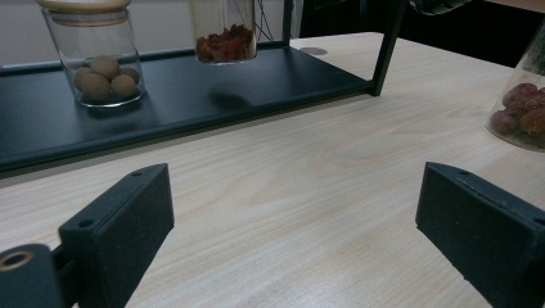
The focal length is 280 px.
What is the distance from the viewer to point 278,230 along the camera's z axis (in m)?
0.161

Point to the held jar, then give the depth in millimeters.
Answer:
(223,30), 270 millimeters

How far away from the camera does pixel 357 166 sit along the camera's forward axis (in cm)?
21.5

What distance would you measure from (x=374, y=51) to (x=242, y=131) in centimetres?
36.2

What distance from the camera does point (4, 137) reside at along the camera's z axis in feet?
0.683

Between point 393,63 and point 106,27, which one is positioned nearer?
point 106,27

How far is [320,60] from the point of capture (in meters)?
0.395

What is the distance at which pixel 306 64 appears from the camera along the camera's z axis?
1.250ft

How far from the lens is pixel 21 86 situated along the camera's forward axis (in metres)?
0.282

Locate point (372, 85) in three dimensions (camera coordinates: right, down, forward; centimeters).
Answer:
(11.5, -8.0, 32.2)

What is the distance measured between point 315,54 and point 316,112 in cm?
21.7

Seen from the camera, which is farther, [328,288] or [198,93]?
[198,93]

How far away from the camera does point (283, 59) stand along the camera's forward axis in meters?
0.397

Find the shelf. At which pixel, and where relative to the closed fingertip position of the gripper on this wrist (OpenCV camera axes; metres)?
(160, 96), offset (-0.123, -0.066, 0.167)

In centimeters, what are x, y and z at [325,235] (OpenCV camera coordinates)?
(3.1, 4.7, 16.0)

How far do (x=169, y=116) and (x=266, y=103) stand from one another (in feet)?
0.295

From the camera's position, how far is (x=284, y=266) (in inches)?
5.63

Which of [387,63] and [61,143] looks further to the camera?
[387,63]

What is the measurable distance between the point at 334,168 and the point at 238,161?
2.89 inches
